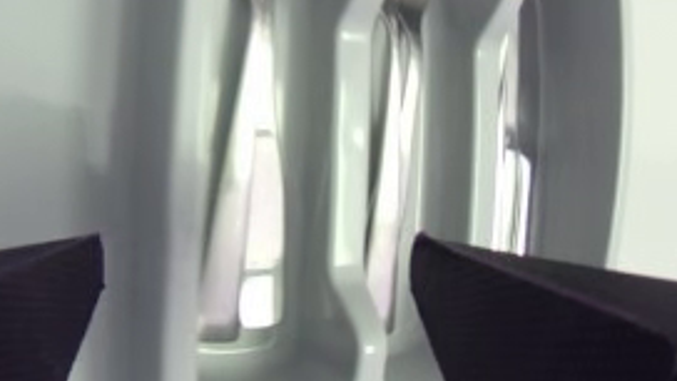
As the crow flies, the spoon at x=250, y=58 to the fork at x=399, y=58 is 6.6 cm.
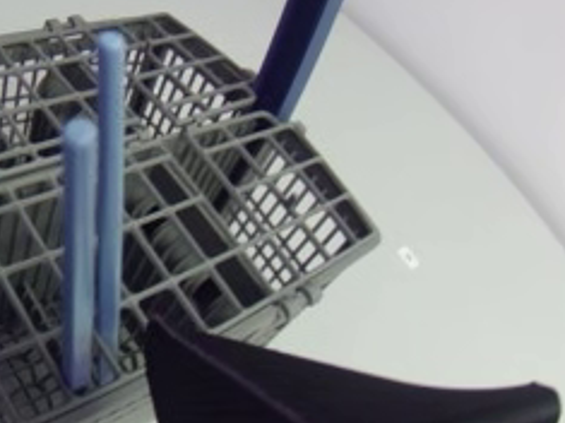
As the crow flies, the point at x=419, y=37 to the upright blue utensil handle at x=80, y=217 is 62.8 cm.
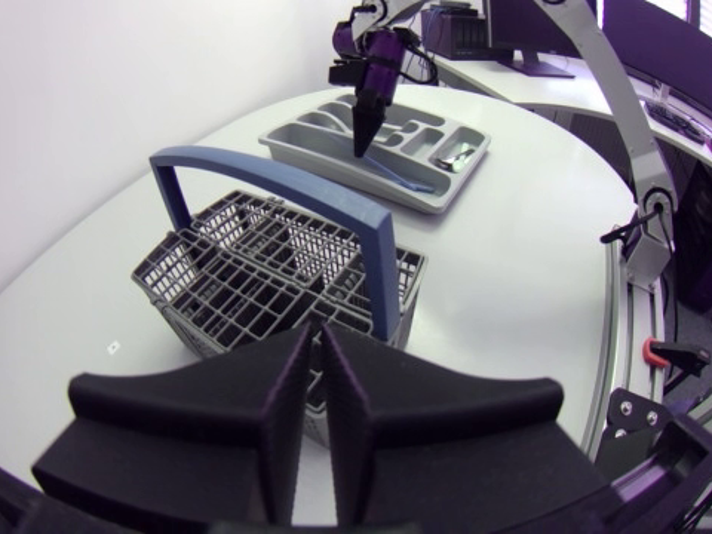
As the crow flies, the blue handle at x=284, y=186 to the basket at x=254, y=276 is 10.6 cm.
